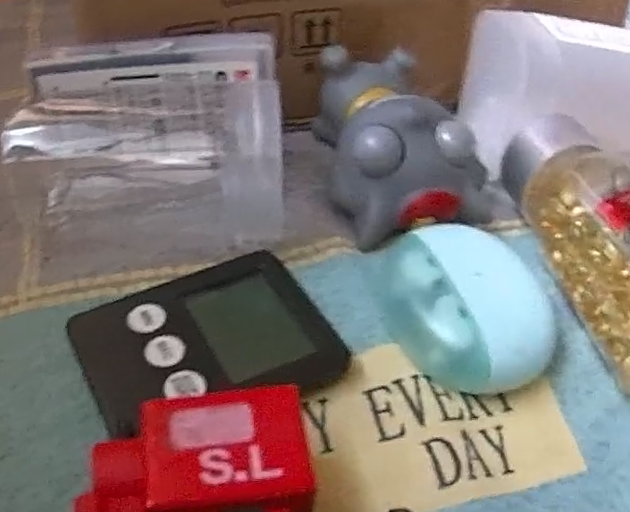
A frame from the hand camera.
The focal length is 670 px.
What's the depth to the spot at column 67, row 480? A rough figure will do. Say it as you would aloud.
One hundred fifty-four millimetres
Depth difference? the spot at column 17, row 246 vs. the spot at column 471, row 430. A rough figure will do. Say it as you would aloud.
Forty millimetres
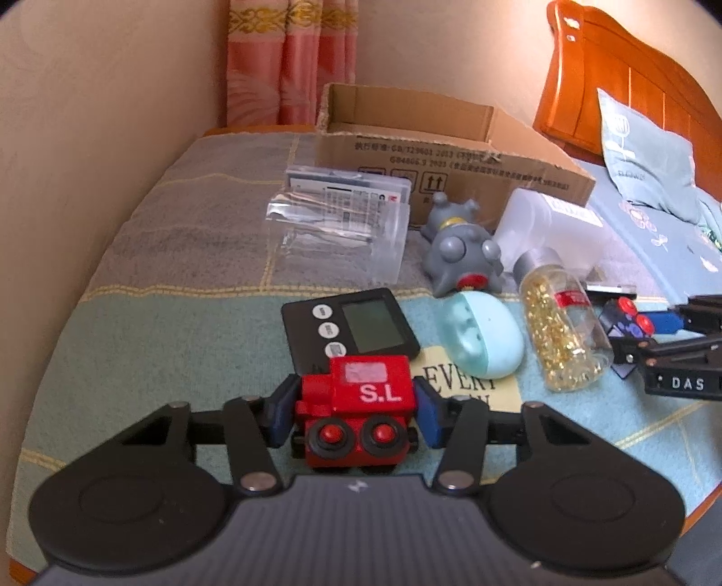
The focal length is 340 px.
What's the depth to the spot at column 252, row 156? A rough figure will do. Say it as you would aloud.
Three hundred forty-one millimetres
Depth difference? the spot at column 203, row 188 vs. the spot at column 392, row 273. A rough figure will do. Say it as you would aloud.
Eighty-three millimetres
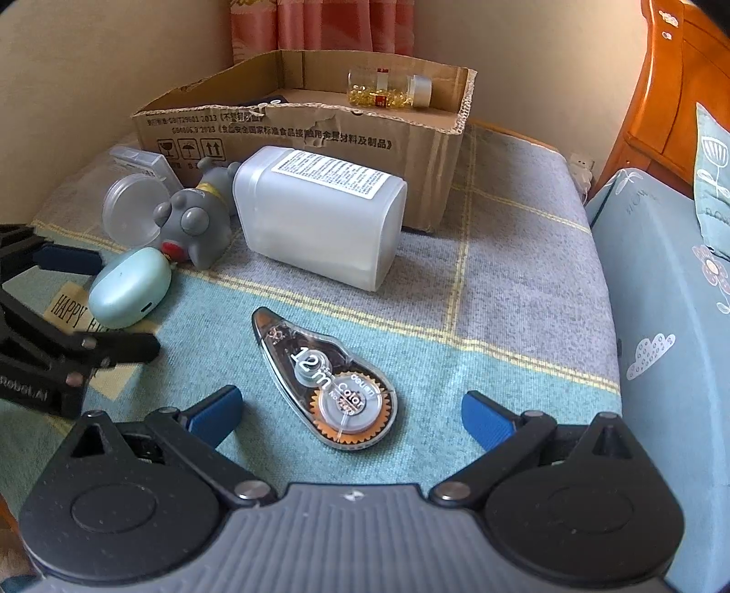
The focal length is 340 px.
What's the depth to the spot at column 451, row 151? A rough figure will do. Say it as you would aloud.
One hundred sixty-six millimetres
Depth difference? the spot at column 586, row 112 vs. the spot at column 394, row 415. A rough figure will do. Say it as you would aloud.
Five hundred eighty-six millimetres
